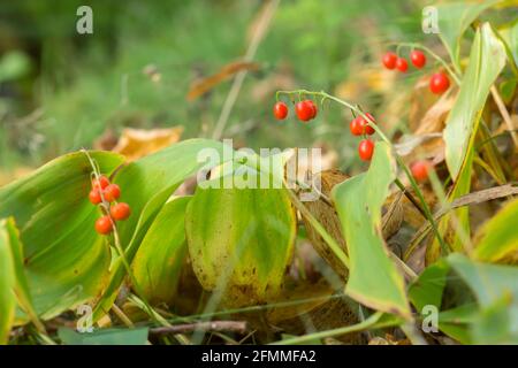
Operator: For this image, determine the depth of the thin stem at pixel (334,331).
[A] 79.0 cm
[B] 112.9 cm
[C] 161.1 cm
[D] 55.4 cm
Robot: D
Operator: For this image, determine the depth of the broad green leaf at pixel (153,194).
[A] 32.2 cm
[B] 62.1 cm
[C] 119.8 cm
[D] 16.7 cm
Robot: B
Operator: For this image, determine the depth of the green foliage at pixel (370,237).
[A] 98.0 cm
[B] 53.9 cm
Robot: B
Operator: For this image, determine the depth of the green plant stalk at pixel (390,145).
[A] 122.0 cm
[B] 55.8 cm
[C] 266.6 cm
[D] 582.5 cm
Robot: B
